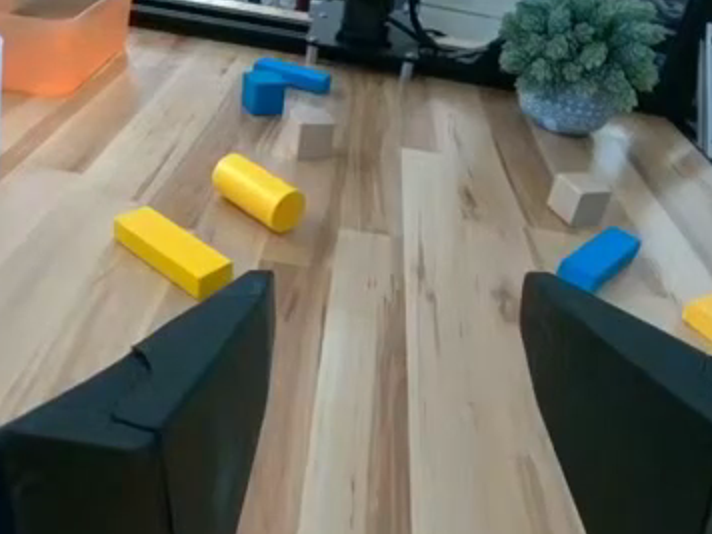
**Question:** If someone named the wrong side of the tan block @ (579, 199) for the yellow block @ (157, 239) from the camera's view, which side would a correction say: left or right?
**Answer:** left

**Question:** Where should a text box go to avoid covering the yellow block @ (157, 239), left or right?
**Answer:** right

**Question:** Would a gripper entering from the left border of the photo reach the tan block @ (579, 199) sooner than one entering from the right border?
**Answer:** no

